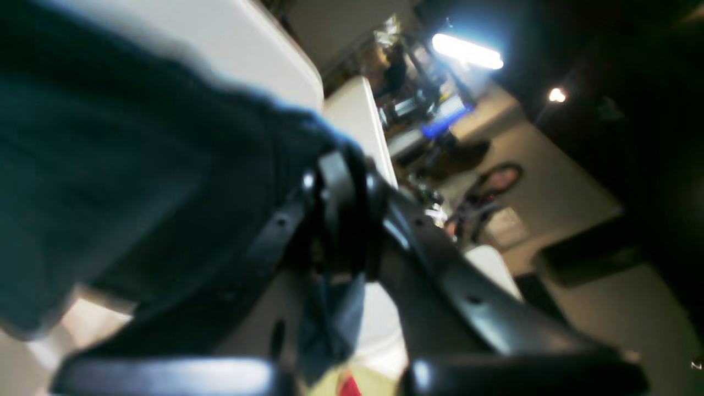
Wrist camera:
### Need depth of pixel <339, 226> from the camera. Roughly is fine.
Roughly 99 mm.

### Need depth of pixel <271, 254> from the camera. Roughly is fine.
Roughly 73 mm.

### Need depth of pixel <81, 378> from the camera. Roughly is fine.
Roughly 39 mm.

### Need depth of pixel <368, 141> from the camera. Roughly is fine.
Roughly 580 mm.

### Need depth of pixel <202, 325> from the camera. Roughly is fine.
Roughly 52 mm.

